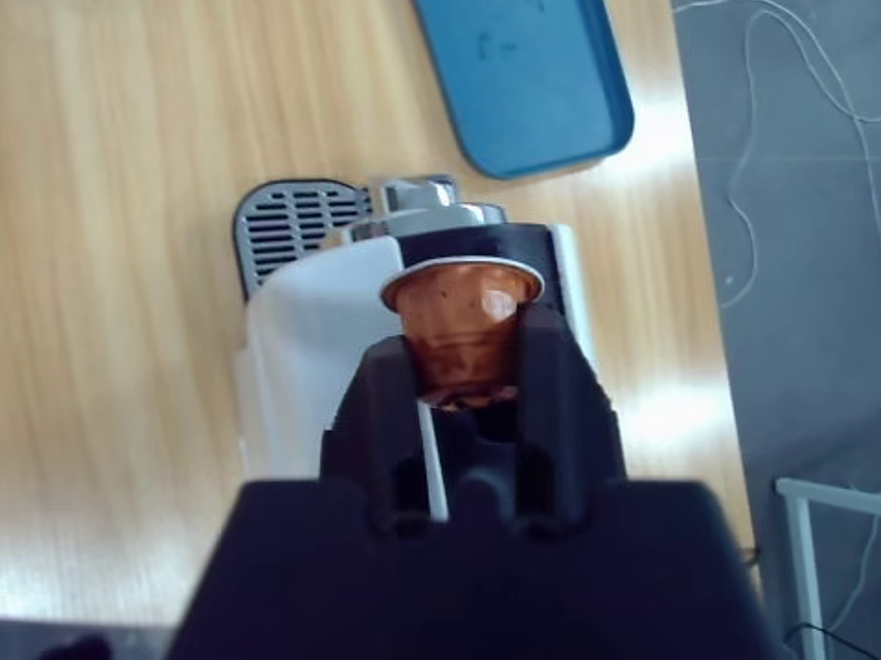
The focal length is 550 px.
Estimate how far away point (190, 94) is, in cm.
31.4
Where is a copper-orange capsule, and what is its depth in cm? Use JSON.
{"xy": [460, 313], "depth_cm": 10.7}
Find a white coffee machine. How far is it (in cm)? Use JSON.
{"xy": [298, 366], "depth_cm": 15.1}
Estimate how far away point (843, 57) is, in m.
2.018
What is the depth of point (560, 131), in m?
0.434
